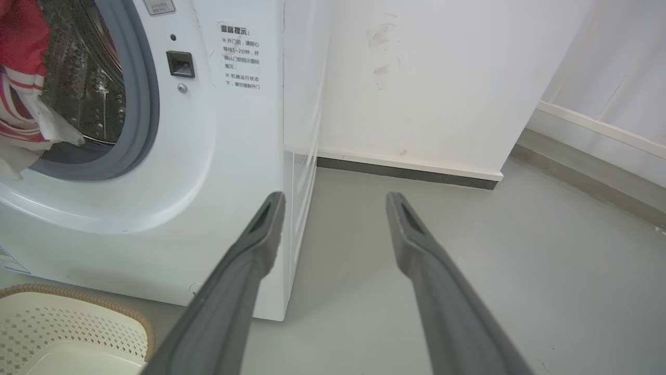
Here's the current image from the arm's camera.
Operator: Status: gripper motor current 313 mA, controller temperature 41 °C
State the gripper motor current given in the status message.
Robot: 313 mA
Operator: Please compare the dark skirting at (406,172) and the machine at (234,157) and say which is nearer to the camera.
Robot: The machine.
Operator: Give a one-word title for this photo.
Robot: Laundry
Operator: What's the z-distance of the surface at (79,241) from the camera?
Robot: 15.5 in.
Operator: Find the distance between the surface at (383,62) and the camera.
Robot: 29.9 in.
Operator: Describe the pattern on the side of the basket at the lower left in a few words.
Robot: rows of small holes
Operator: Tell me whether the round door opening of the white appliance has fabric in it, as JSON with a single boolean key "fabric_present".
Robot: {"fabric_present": true}
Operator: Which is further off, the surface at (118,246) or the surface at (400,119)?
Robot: The surface at (400,119).
